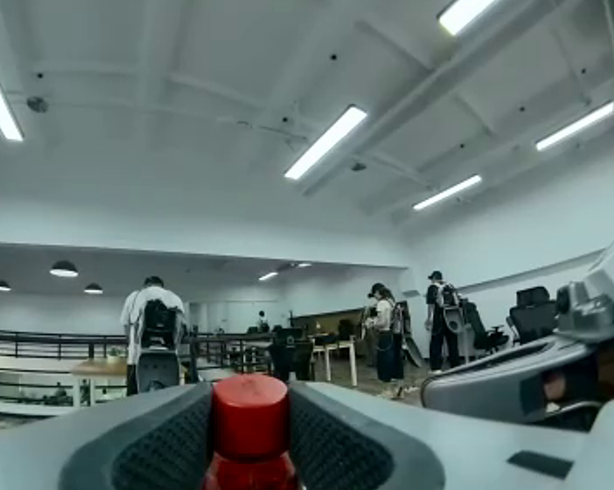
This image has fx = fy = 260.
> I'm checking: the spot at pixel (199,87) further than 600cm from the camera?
Nope.
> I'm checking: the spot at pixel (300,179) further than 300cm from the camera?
Yep.
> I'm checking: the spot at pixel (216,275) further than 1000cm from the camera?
Nope.
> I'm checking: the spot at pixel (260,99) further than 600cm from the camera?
Nope.
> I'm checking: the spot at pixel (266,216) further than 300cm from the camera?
Yep.
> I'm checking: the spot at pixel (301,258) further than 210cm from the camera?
Yep.
